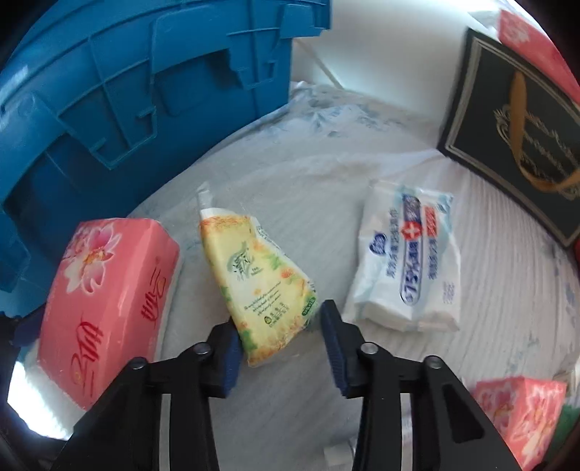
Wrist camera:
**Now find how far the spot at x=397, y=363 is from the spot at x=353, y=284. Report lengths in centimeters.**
5.4 centimeters

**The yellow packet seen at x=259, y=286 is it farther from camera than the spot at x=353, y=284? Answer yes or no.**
No

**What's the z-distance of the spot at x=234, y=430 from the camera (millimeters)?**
85 millimeters

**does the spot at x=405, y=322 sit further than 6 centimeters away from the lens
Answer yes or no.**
Yes

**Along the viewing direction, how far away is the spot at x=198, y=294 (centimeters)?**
13.0 centimeters

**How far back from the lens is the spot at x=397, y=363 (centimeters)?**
6.7 centimeters

